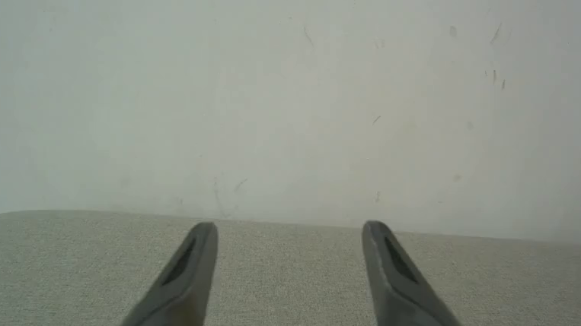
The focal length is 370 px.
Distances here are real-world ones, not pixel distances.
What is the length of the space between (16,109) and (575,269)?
77.5cm

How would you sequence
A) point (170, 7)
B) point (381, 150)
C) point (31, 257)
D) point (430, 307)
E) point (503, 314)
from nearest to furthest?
point (430, 307) < point (503, 314) < point (31, 257) < point (170, 7) < point (381, 150)

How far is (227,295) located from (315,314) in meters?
0.08

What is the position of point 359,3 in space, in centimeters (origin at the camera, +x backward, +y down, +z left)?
(-50.6, -21.4, -9.1)

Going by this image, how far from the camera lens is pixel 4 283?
1.089 feet

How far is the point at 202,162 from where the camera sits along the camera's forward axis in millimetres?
604

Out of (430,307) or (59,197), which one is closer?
(430,307)

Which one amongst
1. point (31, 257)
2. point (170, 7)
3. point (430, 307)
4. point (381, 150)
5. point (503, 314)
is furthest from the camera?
point (381, 150)

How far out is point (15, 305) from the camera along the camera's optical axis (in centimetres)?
30.5

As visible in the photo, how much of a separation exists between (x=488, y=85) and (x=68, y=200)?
69.3cm

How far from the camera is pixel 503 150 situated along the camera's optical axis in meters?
0.59

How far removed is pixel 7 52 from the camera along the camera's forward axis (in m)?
0.54

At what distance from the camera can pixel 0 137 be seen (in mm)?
590

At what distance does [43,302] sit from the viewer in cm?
30.8

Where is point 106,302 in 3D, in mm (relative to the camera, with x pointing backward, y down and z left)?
(-311, 117, 153)

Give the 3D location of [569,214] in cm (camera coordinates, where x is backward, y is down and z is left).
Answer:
(-64.0, 9.2, -49.6)

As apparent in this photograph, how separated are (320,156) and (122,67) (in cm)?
31.7

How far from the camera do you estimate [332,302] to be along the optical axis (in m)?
0.32

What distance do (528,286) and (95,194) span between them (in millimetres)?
627

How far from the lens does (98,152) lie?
598mm

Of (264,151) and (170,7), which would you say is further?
(264,151)

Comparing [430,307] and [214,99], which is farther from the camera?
[214,99]

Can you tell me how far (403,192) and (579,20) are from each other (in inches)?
13.80
